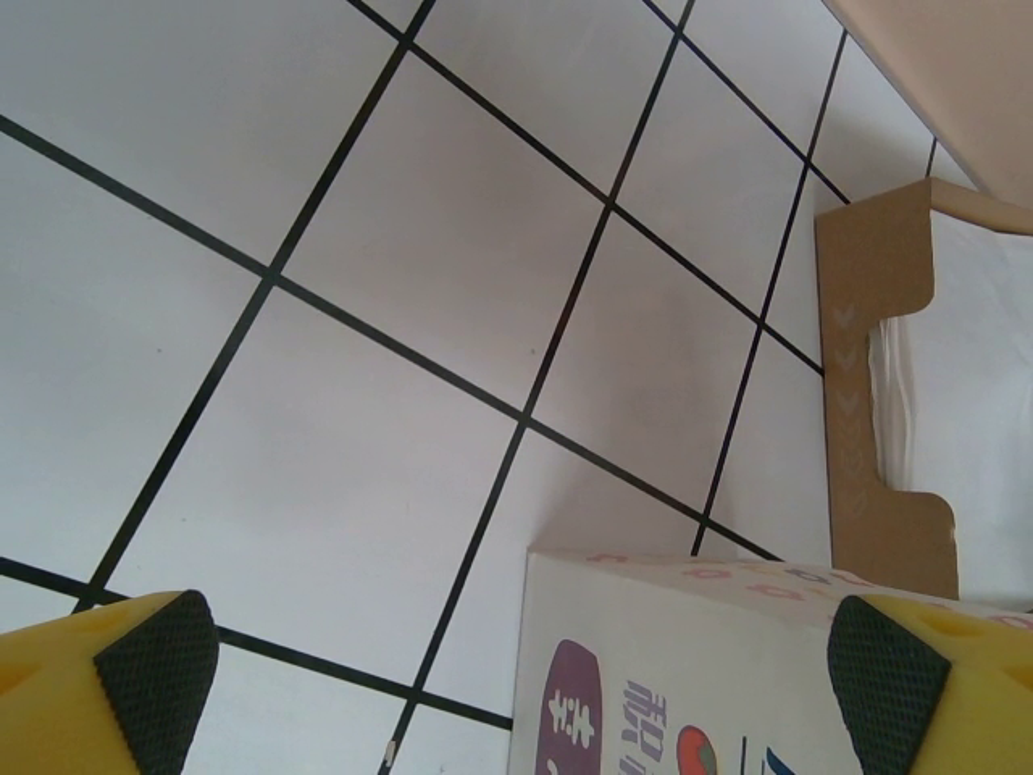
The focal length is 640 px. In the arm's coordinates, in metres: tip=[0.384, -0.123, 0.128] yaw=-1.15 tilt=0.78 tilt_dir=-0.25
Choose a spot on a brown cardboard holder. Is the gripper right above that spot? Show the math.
Brown cardboard holder: at (891, 536)
Going straight down, the gripper lands at: (313, 543)
Gap right in the picture ≈ 0.252 m
Gap up in the picture ≈ -0.008 m
Picture right, in the arm's axes = (cos(yaw), sin(yaw)) = (cos(-1.15), sin(-1.15)) = (0.408, -0.913)
Picture up, in the arm's axes = (-sin(yaw), cos(yaw)) = (0.913, 0.408)
Move = gap right × picture right + gap up × picture up = 0.252 × (0.408, -0.913) + (-0.008) × (0.913, 0.408) = (0.096, -0.233) m
Goal = tip + move = (0.384, -0.123) + (0.096, -0.233) = (0.480, -0.356) m
Length of the move = √(0.096² + (-0.233)²) = 0.252 m
Lined up (within 0.02 m)? 0.252 ≥ 0.02, so no
